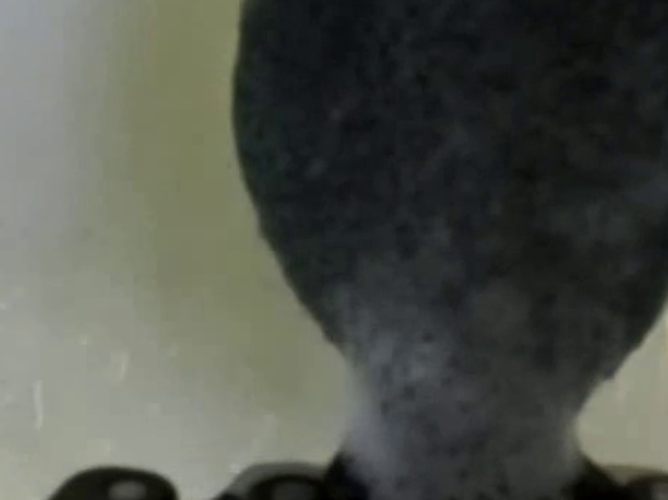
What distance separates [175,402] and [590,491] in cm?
8.3

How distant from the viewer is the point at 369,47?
0.410 ft

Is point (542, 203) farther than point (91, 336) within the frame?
No

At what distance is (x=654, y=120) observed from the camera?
12.3 centimetres

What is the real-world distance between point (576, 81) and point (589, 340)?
0.102 ft

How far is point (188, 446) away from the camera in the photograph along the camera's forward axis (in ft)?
0.651

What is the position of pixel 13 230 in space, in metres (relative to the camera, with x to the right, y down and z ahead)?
(-0.056, -0.003, 0.184)

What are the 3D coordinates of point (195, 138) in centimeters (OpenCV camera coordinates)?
(-2.4, -1.9, 18.7)

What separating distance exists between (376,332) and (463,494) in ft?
0.076

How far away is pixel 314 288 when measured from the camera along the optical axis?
0.441ft

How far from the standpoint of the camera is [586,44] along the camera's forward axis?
0.121m

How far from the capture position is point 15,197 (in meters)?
0.183

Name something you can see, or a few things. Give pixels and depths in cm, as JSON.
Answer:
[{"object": "sponge", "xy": [538, 84], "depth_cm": 12.2}]

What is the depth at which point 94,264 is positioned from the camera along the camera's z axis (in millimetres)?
188

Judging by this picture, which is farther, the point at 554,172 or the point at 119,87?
the point at 119,87

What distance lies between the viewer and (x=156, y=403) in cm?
19.5

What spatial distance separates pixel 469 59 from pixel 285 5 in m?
0.023
